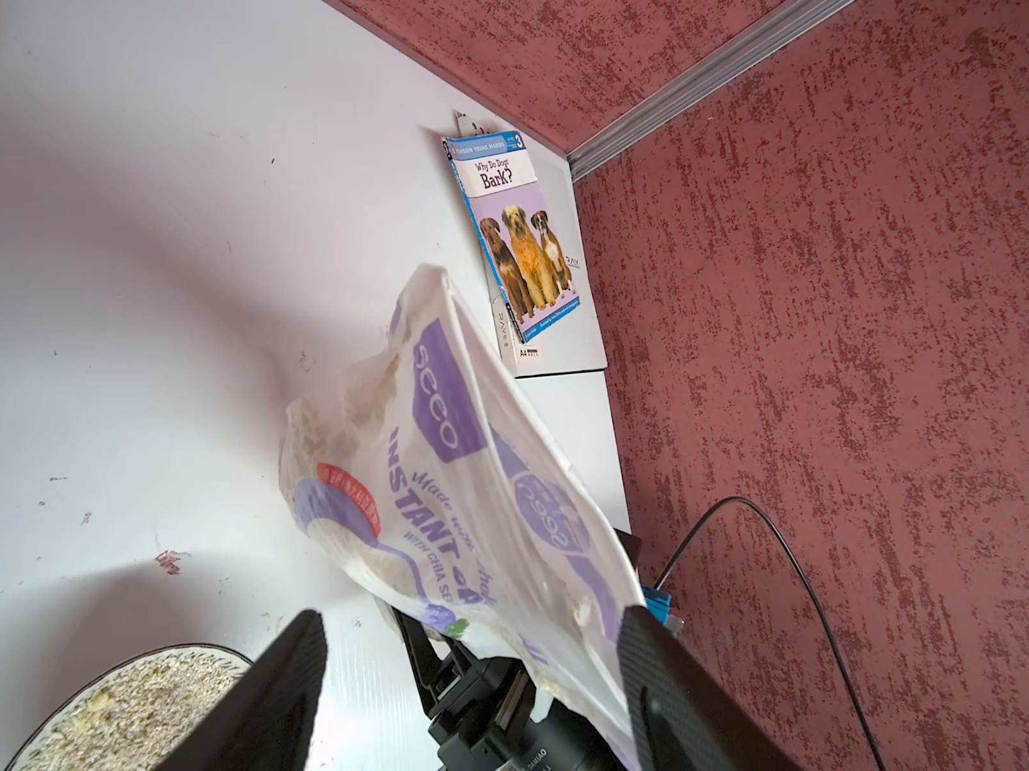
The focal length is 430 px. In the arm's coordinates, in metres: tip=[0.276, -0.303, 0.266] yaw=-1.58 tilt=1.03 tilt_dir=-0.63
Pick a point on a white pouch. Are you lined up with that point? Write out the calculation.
White pouch: pixel (461, 467)
Where the gripper would land if it went straight down: (190, 564)
Gap right in the picture ≈ 0.006 m
Gap up in the picture ≈ 0.034 m
Picture right, in the arm's axes = (cos(yaw), sin(yaw)) = (cos(-1.58), sin(-1.58)) = (-0.009, -1.000)
Picture up, in the arm's axes = (-sin(yaw), cos(yaw)) = (1.000, -0.009)
Move = gap right * picture right + gap up * picture up = 0.006 * (-0.009, -1.000) + 0.034 * (1.000, -0.009) = (0.034, -0.006) m
New position = tip + move = (0.276, -0.303) + (0.034, -0.006) = (0.310, -0.309) m
Length of the move = sqrt(0.034^2 + (-0.006)^2) = 0.035 m
Lined up (within 0.02 m)? 0.035 >= 0.02, so no
